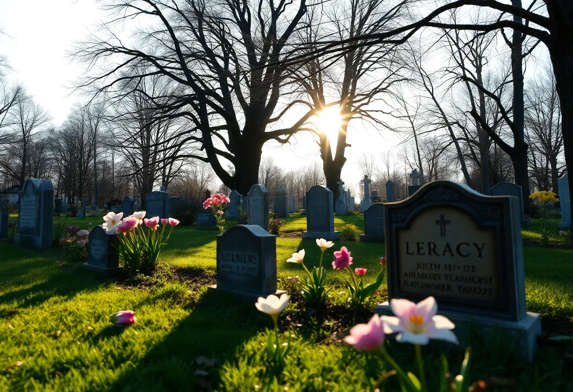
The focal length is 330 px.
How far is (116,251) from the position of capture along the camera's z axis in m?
5.86

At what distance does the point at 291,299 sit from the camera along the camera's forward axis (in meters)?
4.00

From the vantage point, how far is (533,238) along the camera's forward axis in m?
9.62

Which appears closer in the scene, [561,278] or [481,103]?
[561,278]

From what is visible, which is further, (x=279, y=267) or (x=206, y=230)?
(x=206, y=230)

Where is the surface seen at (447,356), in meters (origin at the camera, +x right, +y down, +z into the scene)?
(1.18, 1.18, 2.40)

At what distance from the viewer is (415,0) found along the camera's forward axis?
6223 millimetres

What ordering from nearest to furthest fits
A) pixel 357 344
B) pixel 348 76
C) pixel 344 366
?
1. pixel 357 344
2. pixel 344 366
3. pixel 348 76

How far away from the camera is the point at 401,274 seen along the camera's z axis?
3.13m

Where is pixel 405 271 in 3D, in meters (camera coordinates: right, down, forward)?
(1.13, 0.72, 3.11)

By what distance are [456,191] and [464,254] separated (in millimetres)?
542

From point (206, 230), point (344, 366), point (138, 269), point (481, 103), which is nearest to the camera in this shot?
point (344, 366)

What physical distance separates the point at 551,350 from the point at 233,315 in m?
2.67

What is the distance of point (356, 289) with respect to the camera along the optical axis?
3514 mm

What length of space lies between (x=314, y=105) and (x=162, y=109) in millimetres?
7749

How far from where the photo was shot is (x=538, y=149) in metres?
31.2

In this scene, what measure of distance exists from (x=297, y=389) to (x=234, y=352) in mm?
697

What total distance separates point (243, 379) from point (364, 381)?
752 mm

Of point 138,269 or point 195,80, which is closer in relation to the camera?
point 138,269

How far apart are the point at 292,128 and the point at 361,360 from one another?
17.2 m

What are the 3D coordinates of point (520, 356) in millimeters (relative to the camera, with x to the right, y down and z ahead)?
(1652, 1136, 2316)

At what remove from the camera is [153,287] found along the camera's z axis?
4.73m

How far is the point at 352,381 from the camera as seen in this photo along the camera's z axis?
2043mm
